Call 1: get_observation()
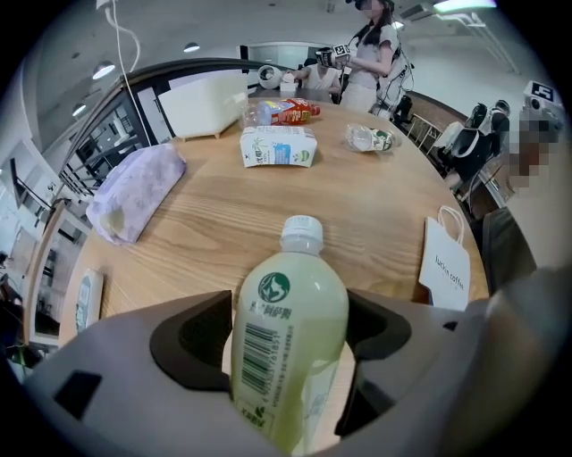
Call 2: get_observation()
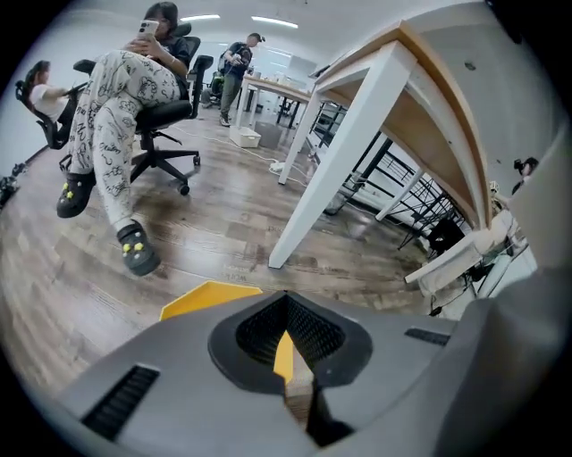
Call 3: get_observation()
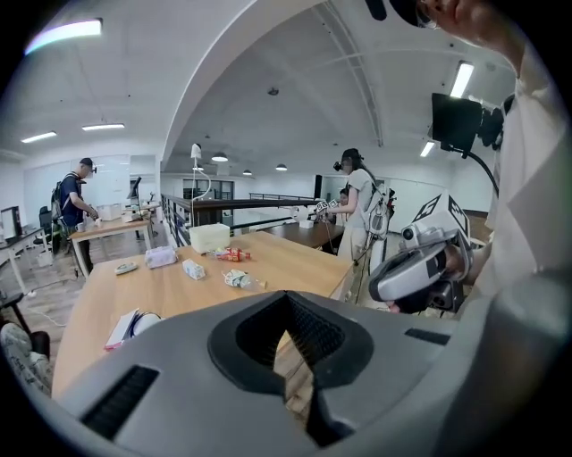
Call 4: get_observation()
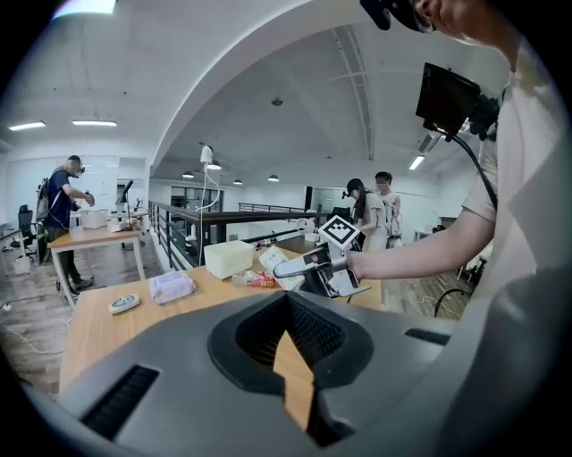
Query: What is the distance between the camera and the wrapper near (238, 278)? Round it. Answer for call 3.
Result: 17 inches
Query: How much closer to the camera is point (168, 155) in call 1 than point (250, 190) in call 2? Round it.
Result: 28 inches
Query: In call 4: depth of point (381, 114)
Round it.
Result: 83 inches
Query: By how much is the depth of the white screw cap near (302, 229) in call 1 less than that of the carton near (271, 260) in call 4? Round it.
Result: 7 inches
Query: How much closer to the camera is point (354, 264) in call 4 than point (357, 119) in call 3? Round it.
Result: 102 inches
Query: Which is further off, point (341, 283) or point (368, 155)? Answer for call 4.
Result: point (368, 155)
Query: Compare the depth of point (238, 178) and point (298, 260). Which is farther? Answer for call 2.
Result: point (238, 178)
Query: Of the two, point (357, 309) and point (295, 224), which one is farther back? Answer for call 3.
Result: point (295, 224)
